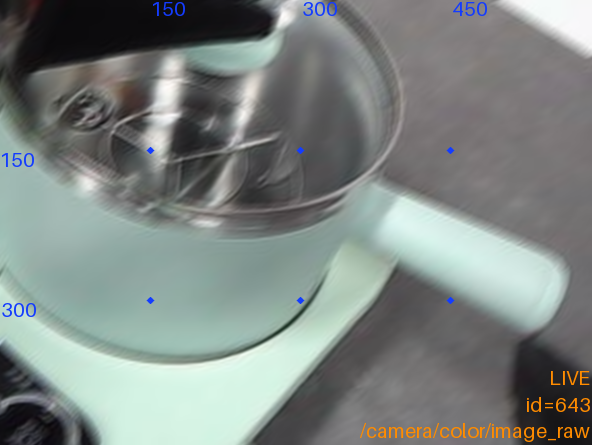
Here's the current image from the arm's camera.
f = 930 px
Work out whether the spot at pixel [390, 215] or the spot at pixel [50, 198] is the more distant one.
the spot at pixel [390, 215]
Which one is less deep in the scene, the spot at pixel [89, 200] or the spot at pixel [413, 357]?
the spot at pixel [89, 200]
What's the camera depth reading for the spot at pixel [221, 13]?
29.9 cm
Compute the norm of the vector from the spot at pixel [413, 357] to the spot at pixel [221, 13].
23.8 cm
